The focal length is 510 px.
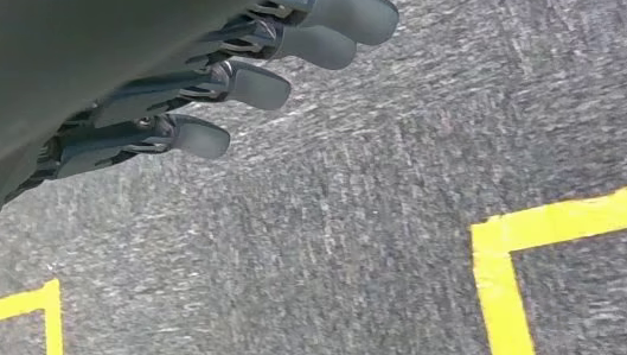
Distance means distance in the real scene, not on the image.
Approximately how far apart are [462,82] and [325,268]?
28.9 cm

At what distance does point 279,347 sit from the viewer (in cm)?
67.2

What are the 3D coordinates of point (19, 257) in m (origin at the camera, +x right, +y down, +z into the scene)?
(-0.544, 0.146, 0.898)

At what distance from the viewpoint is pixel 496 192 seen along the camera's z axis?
0.603m

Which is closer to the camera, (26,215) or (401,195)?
(401,195)

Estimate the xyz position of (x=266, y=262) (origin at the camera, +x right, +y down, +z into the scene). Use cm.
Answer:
(-6.7, 11.9, 70.3)

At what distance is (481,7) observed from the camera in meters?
0.651

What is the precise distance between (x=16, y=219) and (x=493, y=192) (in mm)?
833

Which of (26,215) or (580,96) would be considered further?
(26,215)

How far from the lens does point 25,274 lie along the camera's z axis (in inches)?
34.80

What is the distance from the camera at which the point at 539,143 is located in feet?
1.954

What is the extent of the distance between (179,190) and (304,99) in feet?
0.788

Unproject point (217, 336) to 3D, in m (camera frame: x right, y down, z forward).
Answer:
(-0.138, 0.226, 0.710)

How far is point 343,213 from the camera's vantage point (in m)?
0.673

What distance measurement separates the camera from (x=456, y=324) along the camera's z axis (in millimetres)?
593

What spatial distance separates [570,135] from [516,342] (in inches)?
9.21

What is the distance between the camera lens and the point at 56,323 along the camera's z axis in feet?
2.737

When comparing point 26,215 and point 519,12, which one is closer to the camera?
point 519,12

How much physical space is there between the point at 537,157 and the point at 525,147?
17 millimetres

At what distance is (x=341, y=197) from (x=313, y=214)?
4.5 centimetres

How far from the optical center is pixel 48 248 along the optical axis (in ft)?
2.860
